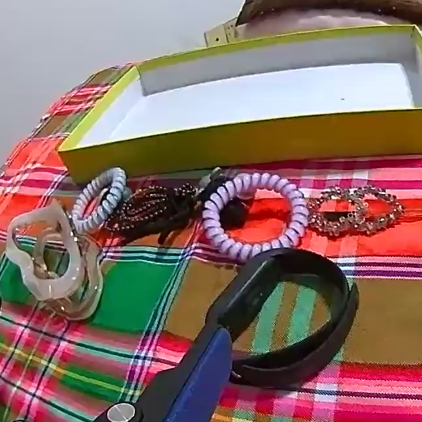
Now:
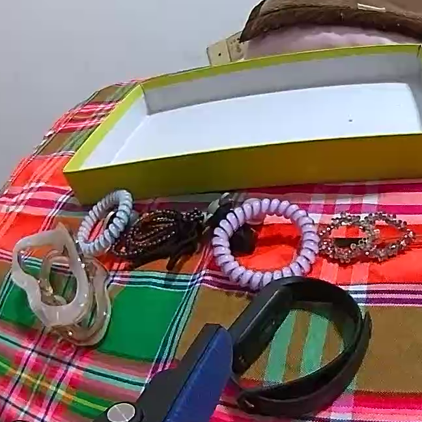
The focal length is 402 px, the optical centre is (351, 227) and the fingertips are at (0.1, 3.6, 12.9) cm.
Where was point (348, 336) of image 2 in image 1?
[335, 306]
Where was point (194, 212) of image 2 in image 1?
[186, 187]
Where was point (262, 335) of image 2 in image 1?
[250, 307]
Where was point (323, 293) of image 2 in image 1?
[312, 265]
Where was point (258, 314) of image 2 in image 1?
[245, 285]
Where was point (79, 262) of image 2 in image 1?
[72, 236]
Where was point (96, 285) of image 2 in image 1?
[89, 260]
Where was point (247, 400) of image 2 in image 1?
[234, 370]
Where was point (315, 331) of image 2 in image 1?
[303, 302]
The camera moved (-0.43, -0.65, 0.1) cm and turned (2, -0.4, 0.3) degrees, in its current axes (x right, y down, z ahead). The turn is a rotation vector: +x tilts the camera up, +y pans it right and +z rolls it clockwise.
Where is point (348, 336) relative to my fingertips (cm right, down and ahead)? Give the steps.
Same point in image 1: (335, 306)
Lens distortion: too large to triangulate
Depth by eye ≈ 17.1 cm
Right of the camera = (x - centre x) · depth / focal length = (348 - 351) · 17.1 / 402 = -0.1 cm
Down from the camera = (y - centre y) · depth / focal length = (336 - 227) · 17.1 / 402 = 4.6 cm
Offset = (right, down, depth) - fingertips = (-0.1, 4.6, 17.1) - (0.1, 3.6, 12.9) = (-0.2, 1.0, 4.2) cm
If I closed now, would that point be between the fingertips? no
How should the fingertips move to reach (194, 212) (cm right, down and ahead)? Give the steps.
Same point in image 1: (186, 187)
Lens distortion: too large to triangulate
Depth by eye ≈ 22.2 cm
Right of the camera ≈ -9.2 cm
Down from the camera ≈ -0.9 cm
Offset = (right, down, depth) - fingertips = (-9.2, -0.9, 22.2) - (0.1, 3.6, 12.9) = (-9.3, -4.5, 9.3) cm
If I closed now, would that point be between the fingertips? no
